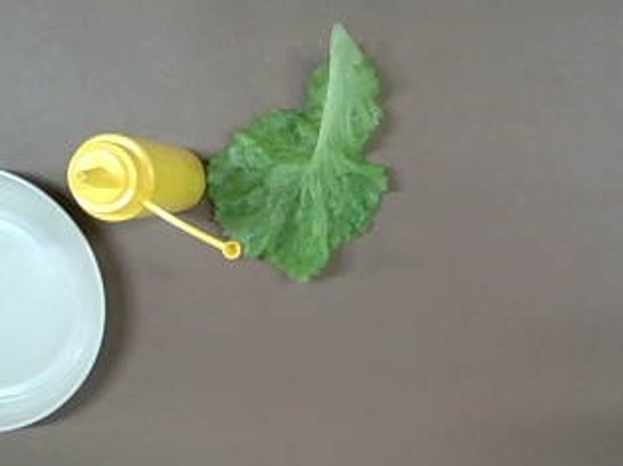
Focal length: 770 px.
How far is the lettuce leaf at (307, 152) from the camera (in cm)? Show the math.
True size ≈ 10.6 cm
Edges: (264, 113), (374, 214)
Apparent size = √((374 - 264)² + (214 - 113)²) = 149 px
Distance = focal length · true size / apparent size = 770 · 10.6 / 149 = 54.8 cm
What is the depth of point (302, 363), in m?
0.579
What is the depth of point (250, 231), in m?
0.556
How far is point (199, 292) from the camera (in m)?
0.573
